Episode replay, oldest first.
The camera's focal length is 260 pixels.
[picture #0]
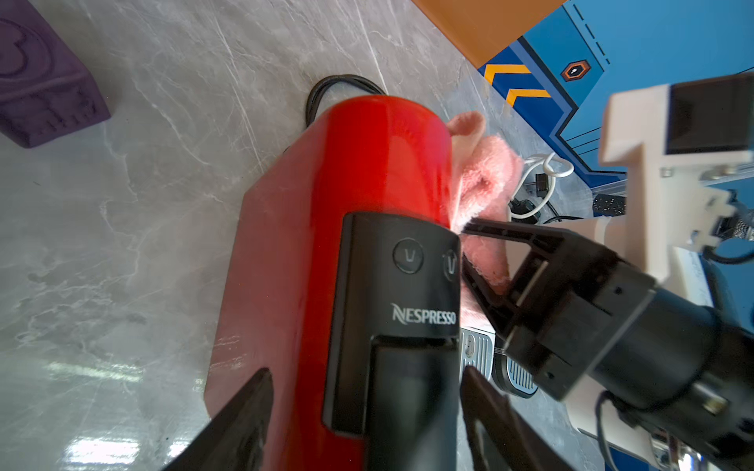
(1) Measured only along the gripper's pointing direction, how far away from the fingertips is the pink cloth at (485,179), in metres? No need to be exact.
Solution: 0.10 m
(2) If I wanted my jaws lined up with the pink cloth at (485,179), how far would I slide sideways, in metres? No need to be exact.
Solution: right by 0.07 m
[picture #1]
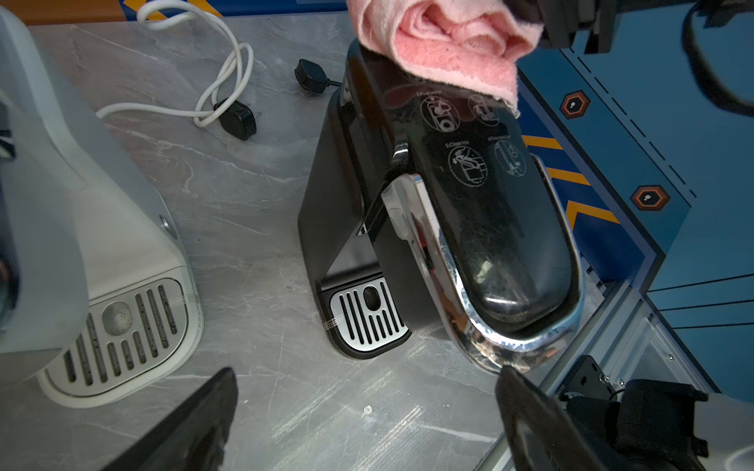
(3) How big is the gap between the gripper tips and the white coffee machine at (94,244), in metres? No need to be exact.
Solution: 0.22 m
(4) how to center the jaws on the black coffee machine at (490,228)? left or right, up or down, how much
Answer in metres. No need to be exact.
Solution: right by 0.06 m / up by 0.03 m
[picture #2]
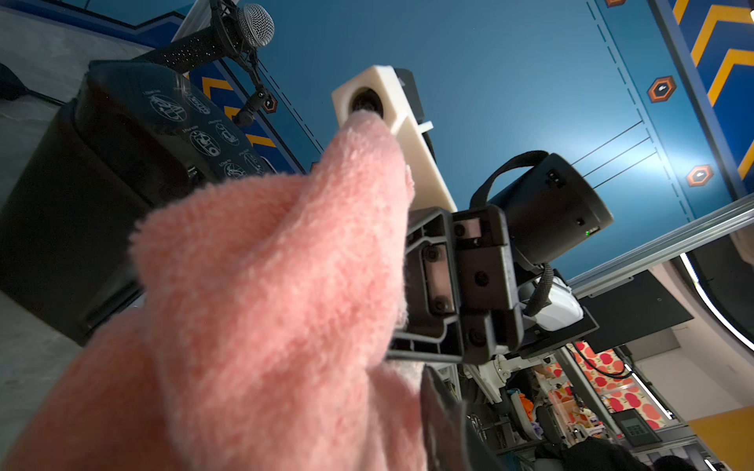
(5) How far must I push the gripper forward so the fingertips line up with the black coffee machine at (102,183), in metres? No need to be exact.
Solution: 0.13 m
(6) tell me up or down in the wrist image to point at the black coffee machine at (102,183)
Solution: up
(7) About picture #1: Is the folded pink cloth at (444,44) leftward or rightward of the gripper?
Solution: right
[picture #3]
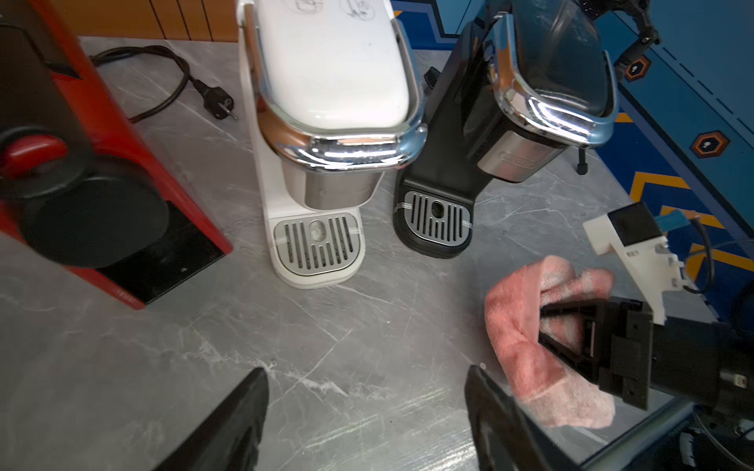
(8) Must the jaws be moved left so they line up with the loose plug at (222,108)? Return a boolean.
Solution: true
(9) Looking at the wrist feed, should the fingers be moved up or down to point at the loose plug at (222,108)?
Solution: up
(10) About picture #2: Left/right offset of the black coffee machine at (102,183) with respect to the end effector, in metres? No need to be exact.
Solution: left by 0.20 m
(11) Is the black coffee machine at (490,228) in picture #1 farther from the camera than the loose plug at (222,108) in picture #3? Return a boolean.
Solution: false
